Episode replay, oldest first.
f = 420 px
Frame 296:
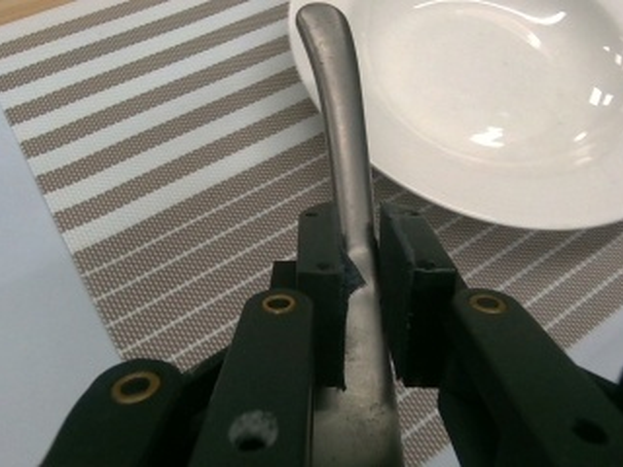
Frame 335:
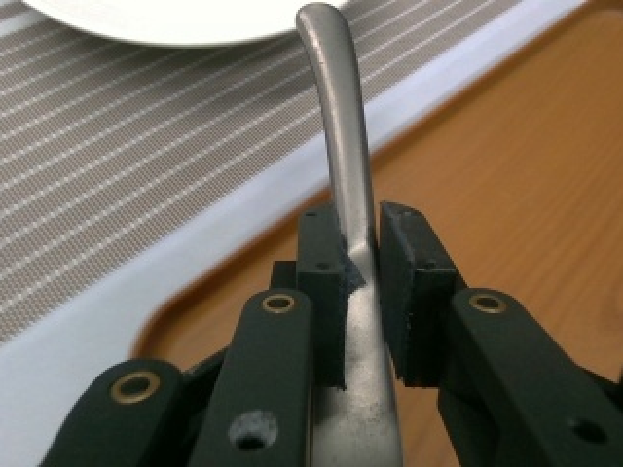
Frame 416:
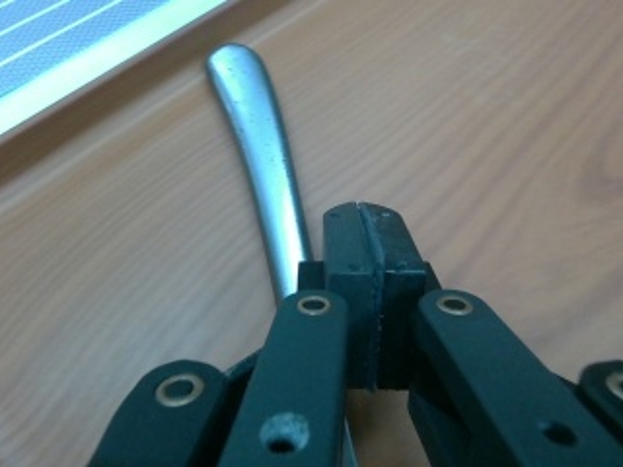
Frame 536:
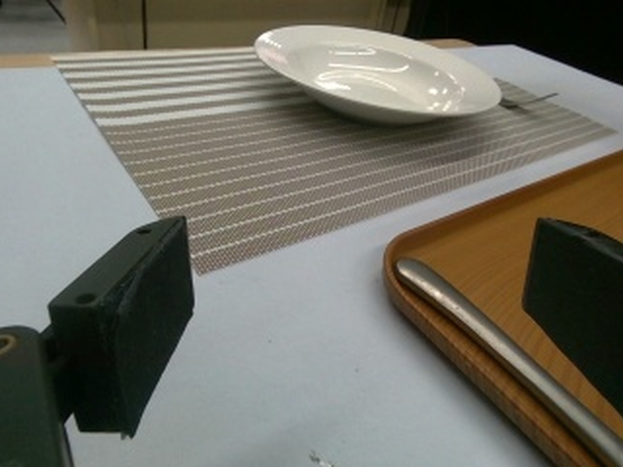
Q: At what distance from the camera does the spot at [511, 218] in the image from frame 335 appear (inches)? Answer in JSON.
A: {"value_in": 7.8}
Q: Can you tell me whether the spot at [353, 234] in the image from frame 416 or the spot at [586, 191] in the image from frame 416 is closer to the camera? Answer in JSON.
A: {"value": "spot at [353, 234] in the image from frame 416"}
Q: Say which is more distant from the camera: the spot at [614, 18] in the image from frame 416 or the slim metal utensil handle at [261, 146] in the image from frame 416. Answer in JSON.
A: {"value": "spot at [614, 18] in the image from frame 416"}
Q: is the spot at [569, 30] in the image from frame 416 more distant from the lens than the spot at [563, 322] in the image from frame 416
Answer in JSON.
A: {"value": true}
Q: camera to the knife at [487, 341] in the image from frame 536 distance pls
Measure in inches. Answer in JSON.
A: {"value_in": 6.8}
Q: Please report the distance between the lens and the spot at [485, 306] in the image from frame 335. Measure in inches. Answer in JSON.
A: {"value_in": 3.0}
